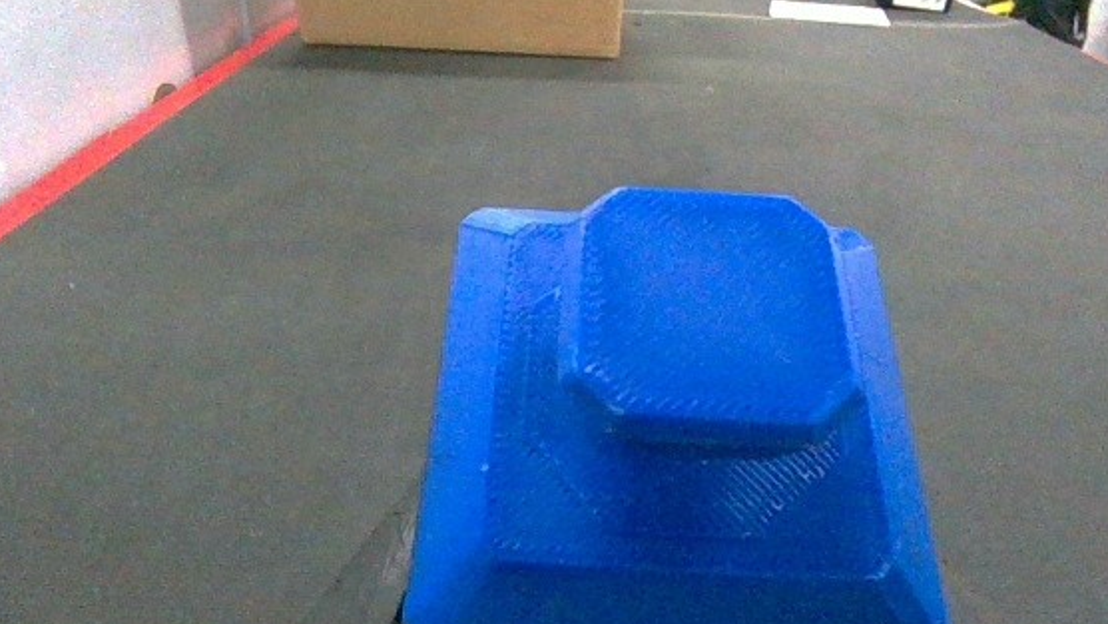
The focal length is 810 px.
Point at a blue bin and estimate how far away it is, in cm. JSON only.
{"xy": [670, 529], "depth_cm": 6.4}
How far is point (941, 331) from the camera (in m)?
0.542
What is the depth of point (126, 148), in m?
0.786
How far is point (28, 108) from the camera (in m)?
0.722
